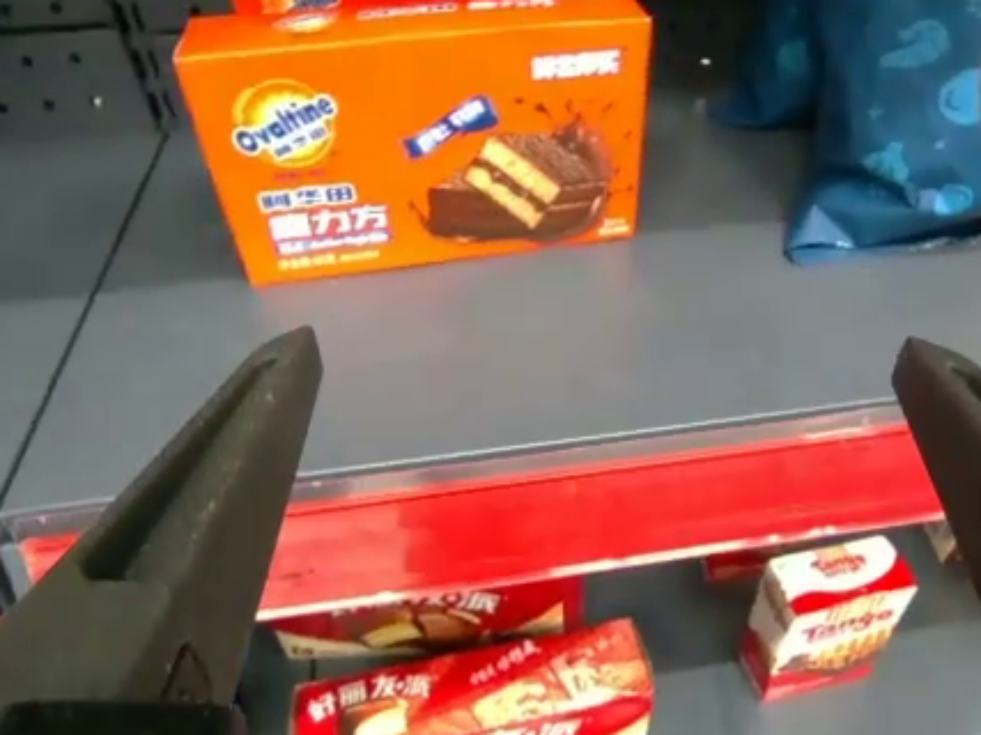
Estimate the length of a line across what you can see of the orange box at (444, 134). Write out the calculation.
True span ~ 17.5 cm
Endpoints: (205, 153), (645, 119)
Span in the image = sqrt((645 - 205)**2 + (153 - 119)**2) = 441 px
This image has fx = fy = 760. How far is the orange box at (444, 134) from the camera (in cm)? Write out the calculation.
Distance = focal length * true span / span in the image = 760 * 17.5 / 441 = 30.2 cm
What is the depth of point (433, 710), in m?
0.483
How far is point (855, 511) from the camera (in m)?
0.280
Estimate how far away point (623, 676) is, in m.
0.501
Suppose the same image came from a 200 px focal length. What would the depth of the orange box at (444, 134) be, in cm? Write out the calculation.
Distance = focal length * true span / span in the image = 200 * 17.5 / 441 = 7.9 cm
